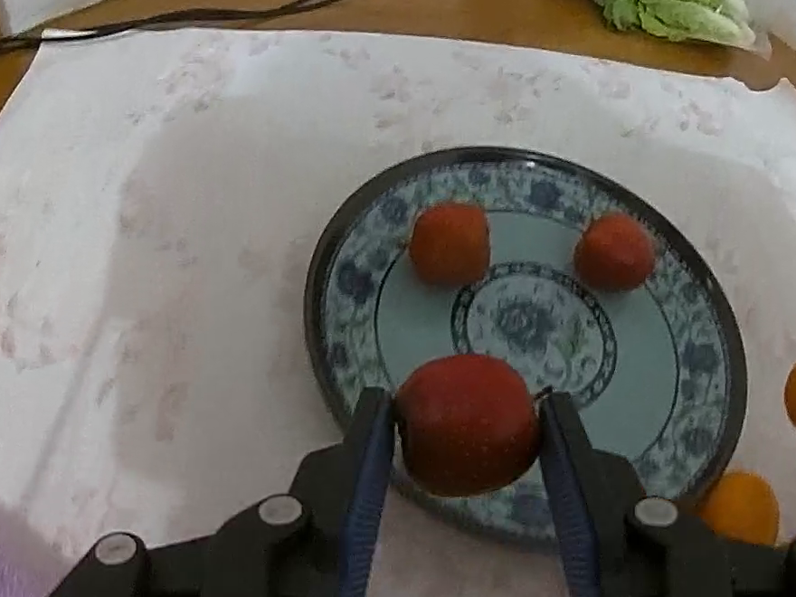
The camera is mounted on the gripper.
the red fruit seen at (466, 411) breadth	2.8 centimetres.
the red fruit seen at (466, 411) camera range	10.7 centimetres.
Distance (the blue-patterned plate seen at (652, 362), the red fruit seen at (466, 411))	13.4 centimetres.
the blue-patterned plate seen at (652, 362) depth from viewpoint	21.5 centimetres.
